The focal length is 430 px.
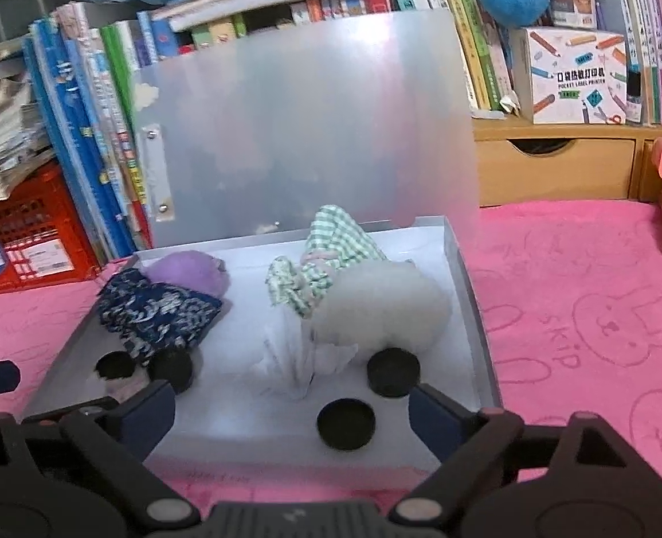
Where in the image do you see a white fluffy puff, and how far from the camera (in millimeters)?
(381, 307), 270 millimeters

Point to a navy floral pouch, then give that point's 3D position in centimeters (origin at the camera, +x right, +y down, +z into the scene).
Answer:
[157, 316], at (-13.1, 3.5, 30.4)

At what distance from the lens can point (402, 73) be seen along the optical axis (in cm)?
34.1

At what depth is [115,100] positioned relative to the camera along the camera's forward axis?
1.222 ft

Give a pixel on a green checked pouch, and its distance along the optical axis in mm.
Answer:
[324, 258], 318 mm

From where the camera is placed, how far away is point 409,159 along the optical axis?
364mm

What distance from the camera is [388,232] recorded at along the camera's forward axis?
1.204ft

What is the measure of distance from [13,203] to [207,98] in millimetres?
266

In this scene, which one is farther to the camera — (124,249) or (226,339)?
(124,249)

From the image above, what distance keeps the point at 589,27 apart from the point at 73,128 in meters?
0.541

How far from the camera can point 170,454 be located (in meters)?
0.232

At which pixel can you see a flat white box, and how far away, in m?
(465,295), 0.290 m

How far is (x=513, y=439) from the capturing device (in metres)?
0.076

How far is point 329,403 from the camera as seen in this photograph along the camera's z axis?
24.4cm

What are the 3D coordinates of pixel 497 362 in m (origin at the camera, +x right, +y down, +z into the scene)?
(0.111, 0.061, 0.262)

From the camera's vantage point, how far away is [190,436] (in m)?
0.244

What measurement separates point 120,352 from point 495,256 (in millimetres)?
326

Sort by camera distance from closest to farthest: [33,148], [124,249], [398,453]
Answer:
[398,453]
[33,148]
[124,249]

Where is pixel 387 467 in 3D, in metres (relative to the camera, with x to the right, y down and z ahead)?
(0.032, 0.106, 0.211)

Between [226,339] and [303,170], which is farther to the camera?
[303,170]

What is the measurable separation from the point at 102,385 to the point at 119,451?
258 millimetres
